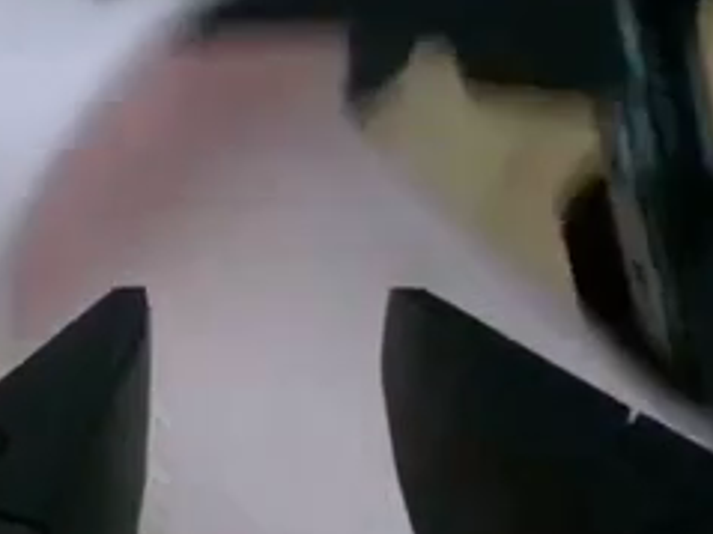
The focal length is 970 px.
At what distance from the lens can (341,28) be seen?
0.16 metres

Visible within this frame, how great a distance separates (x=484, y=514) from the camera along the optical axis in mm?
85

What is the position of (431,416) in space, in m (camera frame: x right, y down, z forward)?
(0.006, 0.014, 0.095)

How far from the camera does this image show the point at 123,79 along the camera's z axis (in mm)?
141

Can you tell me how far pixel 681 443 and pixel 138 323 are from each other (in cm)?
4.7

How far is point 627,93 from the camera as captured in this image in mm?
164

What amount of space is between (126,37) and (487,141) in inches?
8.21

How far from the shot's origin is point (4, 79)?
13.9 cm

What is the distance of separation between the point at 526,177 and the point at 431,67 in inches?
2.19

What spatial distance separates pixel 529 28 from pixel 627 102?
0.069 ft

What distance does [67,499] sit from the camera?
6.0cm

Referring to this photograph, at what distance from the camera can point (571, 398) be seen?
84 mm

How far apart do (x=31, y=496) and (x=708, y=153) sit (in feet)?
0.46

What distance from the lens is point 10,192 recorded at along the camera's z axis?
13.2 centimetres

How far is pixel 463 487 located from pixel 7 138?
8.4 cm

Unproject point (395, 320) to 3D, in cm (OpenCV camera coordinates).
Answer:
(0.4, 0.5, 10.5)

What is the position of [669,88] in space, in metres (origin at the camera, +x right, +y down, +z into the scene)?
(0.049, -0.029, 0.164)

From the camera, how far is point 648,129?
167 millimetres
